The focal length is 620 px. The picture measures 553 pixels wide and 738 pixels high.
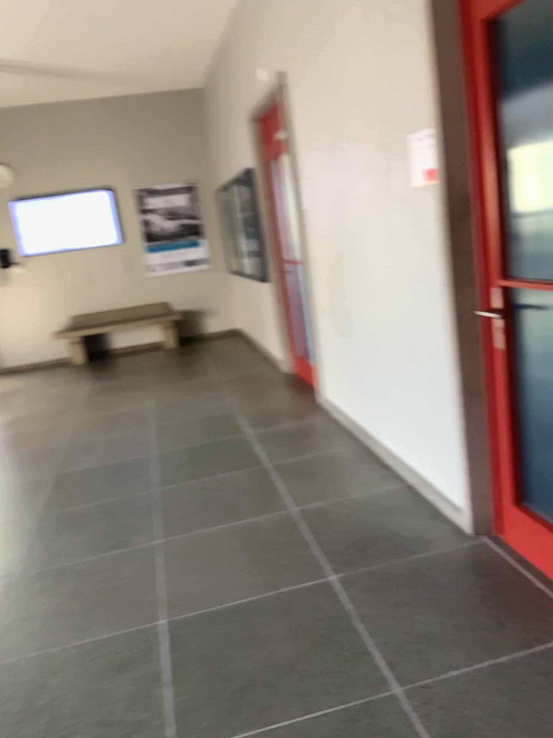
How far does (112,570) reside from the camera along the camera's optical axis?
2812mm

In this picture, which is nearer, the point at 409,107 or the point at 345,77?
the point at 409,107

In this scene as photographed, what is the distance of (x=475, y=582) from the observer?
2.35m

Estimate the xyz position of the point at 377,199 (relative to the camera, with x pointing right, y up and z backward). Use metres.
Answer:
(0.49, 0.83, -3.08)

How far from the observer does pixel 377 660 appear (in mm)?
2020

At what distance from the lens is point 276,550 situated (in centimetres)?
278

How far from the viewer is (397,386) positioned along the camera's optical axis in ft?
10.7

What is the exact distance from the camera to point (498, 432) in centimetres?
249

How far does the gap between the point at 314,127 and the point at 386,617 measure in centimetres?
286

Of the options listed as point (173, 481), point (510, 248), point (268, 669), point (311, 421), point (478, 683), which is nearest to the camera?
point (478, 683)

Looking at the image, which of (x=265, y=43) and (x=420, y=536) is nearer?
(x=420, y=536)

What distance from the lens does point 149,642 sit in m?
2.28

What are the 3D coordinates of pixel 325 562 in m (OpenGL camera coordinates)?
(0.20, -0.83, -2.63)

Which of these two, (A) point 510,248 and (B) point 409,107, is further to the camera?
(B) point 409,107

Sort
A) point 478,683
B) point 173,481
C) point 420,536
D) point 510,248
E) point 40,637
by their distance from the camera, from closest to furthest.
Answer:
point 478,683
point 510,248
point 40,637
point 420,536
point 173,481

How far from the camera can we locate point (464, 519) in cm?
274

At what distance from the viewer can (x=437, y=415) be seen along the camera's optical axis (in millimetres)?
2832

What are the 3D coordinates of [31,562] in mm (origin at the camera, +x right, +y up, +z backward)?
(-1195, -949, -3021)

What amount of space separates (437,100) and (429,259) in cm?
61

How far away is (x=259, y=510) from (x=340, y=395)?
1.35 meters

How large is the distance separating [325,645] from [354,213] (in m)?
2.23

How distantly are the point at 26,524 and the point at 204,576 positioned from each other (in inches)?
53.0

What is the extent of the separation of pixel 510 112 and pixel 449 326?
82 cm
